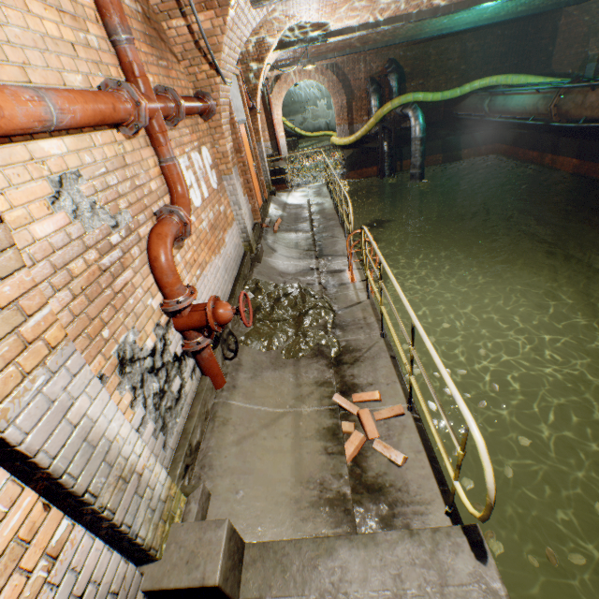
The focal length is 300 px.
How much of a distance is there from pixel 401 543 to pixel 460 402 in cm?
119

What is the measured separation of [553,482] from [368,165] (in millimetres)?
15570

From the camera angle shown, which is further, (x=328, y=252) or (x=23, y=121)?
(x=328, y=252)

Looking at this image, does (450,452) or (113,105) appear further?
(450,452)

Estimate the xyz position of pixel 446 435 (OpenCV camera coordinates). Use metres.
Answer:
(3.97, 3.67, 8.06)

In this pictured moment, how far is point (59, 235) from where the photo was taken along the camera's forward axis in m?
1.77

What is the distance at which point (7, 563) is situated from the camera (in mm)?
1181

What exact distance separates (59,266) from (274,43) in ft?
28.8

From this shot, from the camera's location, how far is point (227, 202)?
216 inches

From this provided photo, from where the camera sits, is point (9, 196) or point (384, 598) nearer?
point (9, 196)

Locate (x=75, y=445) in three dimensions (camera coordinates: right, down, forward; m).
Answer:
(-1.08, 0.70, 1.45)

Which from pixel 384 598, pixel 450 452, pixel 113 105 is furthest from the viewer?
pixel 450 452

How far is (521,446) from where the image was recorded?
780 cm

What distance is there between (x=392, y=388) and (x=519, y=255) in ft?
47.7

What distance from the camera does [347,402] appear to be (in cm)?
345

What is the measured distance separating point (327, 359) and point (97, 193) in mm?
3049

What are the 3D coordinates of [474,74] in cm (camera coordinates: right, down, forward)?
(970, -1244, 1655)

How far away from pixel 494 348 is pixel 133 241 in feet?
38.9

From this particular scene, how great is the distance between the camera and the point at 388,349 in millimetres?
4137

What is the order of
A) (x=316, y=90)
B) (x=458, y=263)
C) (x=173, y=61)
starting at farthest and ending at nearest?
(x=316, y=90)
(x=458, y=263)
(x=173, y=61)

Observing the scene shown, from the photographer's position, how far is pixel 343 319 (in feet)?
15.9

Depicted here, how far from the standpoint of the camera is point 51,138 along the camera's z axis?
71.9 inches

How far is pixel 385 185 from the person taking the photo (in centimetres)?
1648
